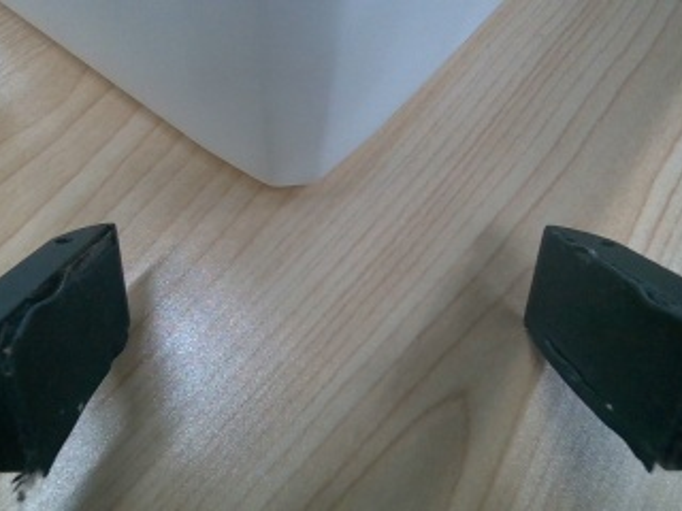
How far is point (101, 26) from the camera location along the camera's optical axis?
0.10 m

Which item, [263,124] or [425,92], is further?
[425,92]

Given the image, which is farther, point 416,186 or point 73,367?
point 416,186

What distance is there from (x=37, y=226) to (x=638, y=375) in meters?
0.12

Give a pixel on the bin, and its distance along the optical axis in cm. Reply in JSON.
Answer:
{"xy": [273, 96], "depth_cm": 7.9}

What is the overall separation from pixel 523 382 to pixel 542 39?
4.07 inches

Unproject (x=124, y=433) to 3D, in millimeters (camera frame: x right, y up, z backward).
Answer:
(-43, -35, -88)

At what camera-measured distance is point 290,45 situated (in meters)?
0.07

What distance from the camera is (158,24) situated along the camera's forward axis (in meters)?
0.08

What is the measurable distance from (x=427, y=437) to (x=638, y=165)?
0.299ft

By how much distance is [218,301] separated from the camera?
0.331 ft

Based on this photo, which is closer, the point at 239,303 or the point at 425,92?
the point at 239,303

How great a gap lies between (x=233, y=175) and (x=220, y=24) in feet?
0.15

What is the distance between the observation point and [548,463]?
95mm

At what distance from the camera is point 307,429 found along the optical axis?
9.2 cm

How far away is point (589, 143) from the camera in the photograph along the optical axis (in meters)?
0.13

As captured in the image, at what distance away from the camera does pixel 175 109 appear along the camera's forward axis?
10.3cm

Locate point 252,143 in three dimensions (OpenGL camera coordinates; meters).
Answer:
(-0.018, 0.023, -0.094)
